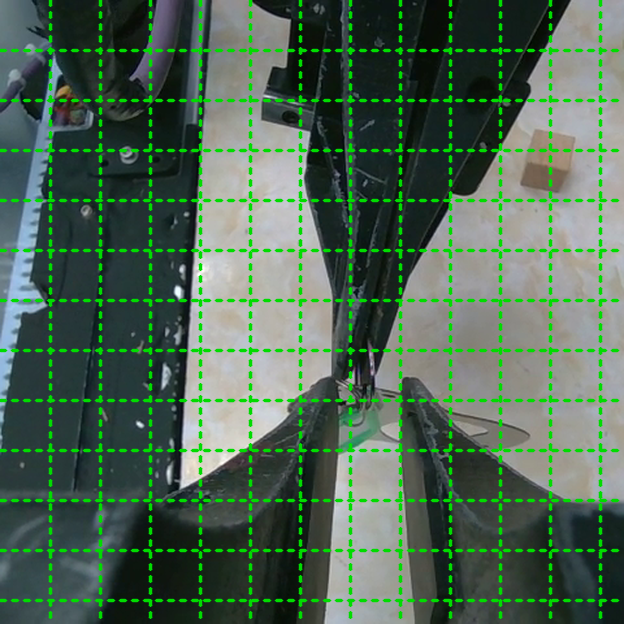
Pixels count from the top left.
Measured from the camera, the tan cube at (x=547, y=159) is 0.398 metres away.
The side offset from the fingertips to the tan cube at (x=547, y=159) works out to 0.120 metres to the right.
